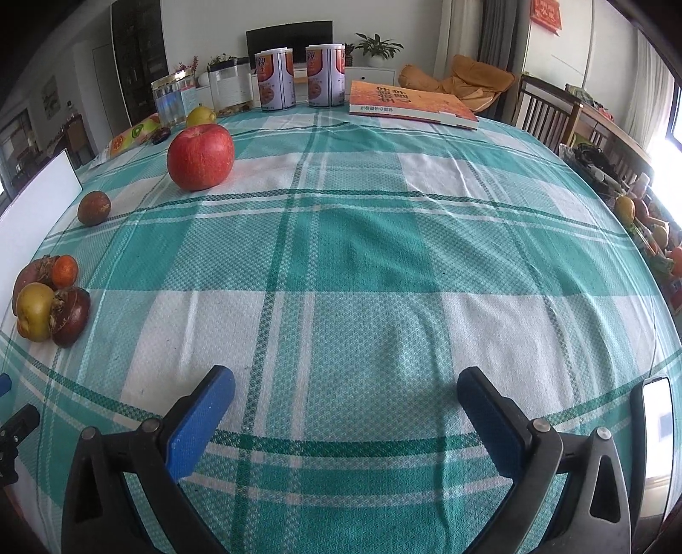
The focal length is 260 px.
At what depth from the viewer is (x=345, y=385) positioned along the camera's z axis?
108mm

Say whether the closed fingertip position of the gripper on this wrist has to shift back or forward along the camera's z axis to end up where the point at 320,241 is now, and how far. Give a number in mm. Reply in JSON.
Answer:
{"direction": "forward", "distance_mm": 31}

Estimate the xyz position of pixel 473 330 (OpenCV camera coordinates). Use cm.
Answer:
(6.6, 1.9, 12.4)

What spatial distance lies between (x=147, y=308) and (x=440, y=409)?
171 mm

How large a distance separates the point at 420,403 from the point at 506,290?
0.090 meters

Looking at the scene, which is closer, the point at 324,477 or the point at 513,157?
the point at 324,477

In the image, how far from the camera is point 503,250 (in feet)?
0.525

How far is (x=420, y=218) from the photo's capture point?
175 mm

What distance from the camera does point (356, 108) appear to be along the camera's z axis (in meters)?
0.313

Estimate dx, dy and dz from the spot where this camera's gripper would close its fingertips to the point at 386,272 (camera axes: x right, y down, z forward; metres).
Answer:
(0.022, -0.048, 0.017)

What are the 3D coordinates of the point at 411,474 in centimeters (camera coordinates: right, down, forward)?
(2.7, 7.2, 8.4)

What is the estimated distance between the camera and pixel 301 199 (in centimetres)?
18.8

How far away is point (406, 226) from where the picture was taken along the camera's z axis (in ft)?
0.562

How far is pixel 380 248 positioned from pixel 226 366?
10.9 cm

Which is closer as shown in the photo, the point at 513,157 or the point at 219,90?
the point at 513,157

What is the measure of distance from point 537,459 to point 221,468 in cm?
11.4

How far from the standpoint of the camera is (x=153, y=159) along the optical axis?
0.921 ft

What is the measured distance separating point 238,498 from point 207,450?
2.5cm

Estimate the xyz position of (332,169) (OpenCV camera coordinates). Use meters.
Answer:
(-0.011, -0.109, 0.214)

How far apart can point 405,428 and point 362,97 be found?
1.395 ft

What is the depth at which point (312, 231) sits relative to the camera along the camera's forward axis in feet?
0.541

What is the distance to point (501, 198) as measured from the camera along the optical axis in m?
0.199

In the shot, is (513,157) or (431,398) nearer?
(431,398)

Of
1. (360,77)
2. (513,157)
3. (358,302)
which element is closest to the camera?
(358,302)

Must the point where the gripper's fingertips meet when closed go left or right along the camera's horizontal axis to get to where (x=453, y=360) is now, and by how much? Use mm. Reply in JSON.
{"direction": "right", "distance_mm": 50}

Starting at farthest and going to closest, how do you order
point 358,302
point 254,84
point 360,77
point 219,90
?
point 360,77
point 254,84
point 219,90
point 358,302

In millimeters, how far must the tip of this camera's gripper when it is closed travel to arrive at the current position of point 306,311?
34
